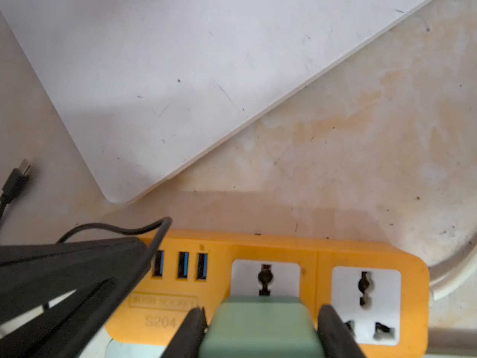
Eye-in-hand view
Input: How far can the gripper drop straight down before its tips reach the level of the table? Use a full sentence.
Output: To bring its tips level with the table, the hand must descend 61 millimetres.
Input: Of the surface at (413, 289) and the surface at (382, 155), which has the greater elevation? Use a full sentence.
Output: Of the surface at (413, 289) and the surface at (382, 155), the surface at (413, 289) is higher.
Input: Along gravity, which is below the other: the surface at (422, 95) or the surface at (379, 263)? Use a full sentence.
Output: The one that's lower is the surface at (422, 95).
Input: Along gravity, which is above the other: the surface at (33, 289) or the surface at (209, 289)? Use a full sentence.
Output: The one that's higher is the surface at (33, 289).
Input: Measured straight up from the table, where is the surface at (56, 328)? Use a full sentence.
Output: Measured up from the table, the surface at (56, 328) is at 54 millimetres.
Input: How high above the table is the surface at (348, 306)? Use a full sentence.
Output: Measured up from the table, the surface at (348, 306) is at 29 millimetres.
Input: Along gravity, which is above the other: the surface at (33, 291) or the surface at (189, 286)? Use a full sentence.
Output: Of the surface at (33, 291) and the surface at (189, 286), the surface at (33, 291) is higher.
